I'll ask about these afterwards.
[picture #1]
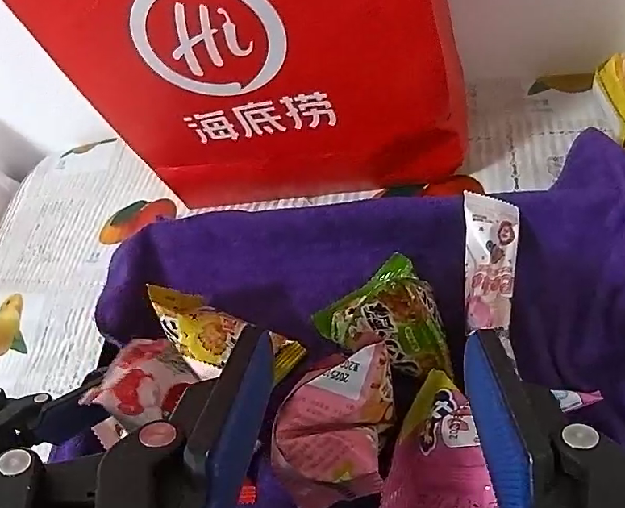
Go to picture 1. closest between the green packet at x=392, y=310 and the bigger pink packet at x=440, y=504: The bigger pink packet
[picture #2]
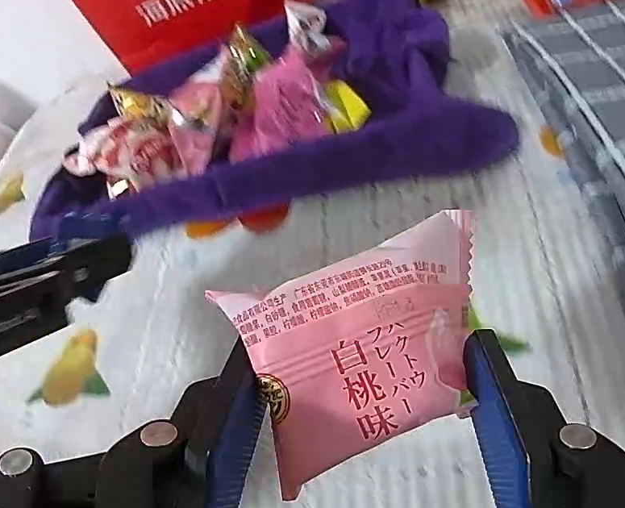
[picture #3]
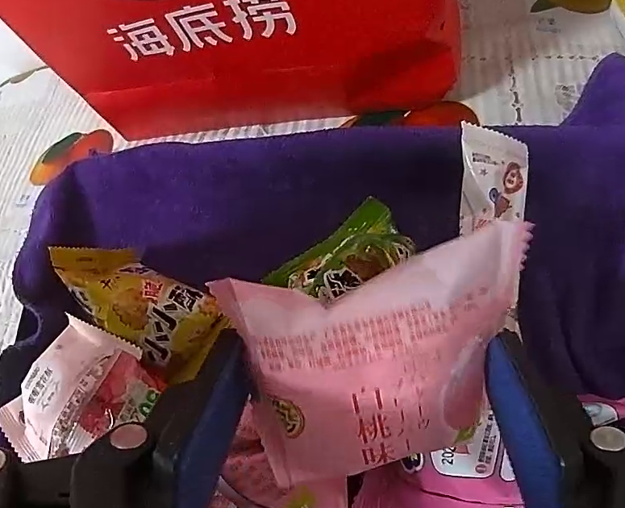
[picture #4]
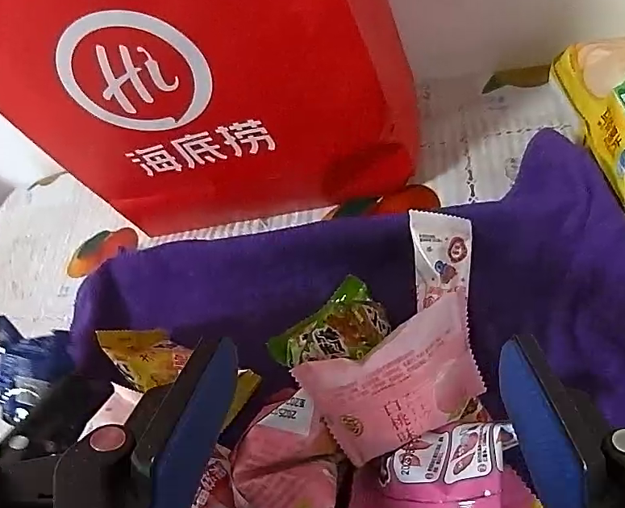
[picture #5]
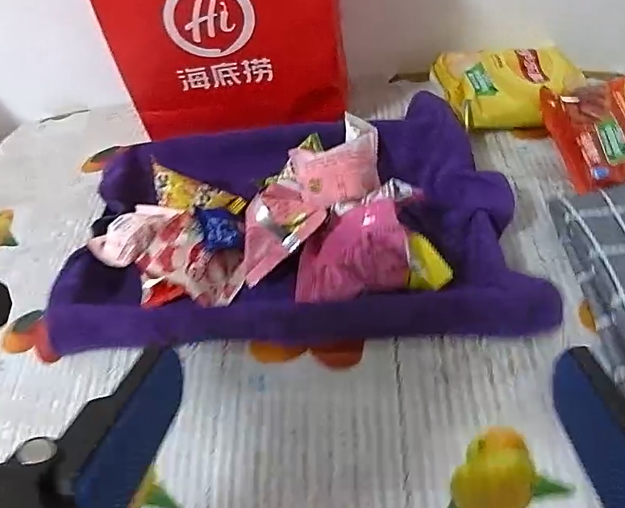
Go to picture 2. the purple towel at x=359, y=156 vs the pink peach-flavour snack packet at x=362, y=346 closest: The pink peach-flavour snack packet
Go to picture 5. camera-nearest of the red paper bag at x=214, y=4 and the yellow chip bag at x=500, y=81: The red paper bag
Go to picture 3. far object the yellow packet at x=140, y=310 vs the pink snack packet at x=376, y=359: The yellow packet
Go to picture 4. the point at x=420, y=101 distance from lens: 14.0 in
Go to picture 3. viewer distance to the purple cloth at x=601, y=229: 7.4 in
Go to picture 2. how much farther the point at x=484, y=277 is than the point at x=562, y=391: 2.0 in
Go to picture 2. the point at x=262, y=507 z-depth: 8.3 in
